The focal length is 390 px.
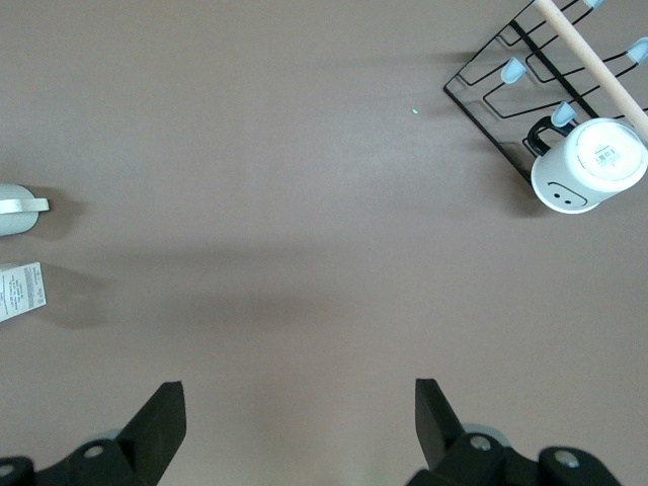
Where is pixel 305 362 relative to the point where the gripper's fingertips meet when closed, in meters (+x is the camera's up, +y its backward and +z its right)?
(-0.132, -0.470, -0.024)

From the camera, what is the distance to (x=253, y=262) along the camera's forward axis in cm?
61.3

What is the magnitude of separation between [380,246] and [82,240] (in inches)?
18.48

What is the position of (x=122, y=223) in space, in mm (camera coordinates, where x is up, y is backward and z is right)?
(33, -610, -320)

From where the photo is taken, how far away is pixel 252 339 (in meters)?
0.631

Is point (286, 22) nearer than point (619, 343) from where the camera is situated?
Yes

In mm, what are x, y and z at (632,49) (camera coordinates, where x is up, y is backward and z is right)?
(214, -426, 335)

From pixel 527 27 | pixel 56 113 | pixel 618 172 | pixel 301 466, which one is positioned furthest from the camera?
pixel 301 466

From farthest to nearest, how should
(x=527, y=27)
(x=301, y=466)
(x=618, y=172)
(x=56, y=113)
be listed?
1. (x=301, y=466)
2. (x=56, y=113)
3. (x=527, y=27)
4. (x=618, y=172)

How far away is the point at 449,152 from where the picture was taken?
1.905ft

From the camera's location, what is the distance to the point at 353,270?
0.611 metres

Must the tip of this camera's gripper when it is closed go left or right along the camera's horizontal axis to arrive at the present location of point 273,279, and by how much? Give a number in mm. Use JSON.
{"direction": "left", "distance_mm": 72}

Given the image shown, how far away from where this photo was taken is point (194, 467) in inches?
26.19

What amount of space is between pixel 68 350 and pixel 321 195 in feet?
1.612

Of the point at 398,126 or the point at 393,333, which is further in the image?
the point at 393,333

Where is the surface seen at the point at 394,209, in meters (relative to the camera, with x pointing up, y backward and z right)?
(0.054, -0.595, 0.103)

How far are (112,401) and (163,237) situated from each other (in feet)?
0.976

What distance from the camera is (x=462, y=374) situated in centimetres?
62.9

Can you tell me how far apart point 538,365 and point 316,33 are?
0.613 metres

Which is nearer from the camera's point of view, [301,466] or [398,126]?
[398,126]

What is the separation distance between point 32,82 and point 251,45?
0.335 metres

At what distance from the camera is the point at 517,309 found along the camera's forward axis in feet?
2.006

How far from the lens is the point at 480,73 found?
1.847 ft

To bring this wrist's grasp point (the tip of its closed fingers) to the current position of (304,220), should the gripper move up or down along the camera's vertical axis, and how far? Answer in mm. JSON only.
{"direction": "up", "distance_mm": 97}

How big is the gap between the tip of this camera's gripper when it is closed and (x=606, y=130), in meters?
0.447

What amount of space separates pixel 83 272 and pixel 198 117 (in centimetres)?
31.1

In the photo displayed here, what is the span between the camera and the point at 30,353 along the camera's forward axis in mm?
645
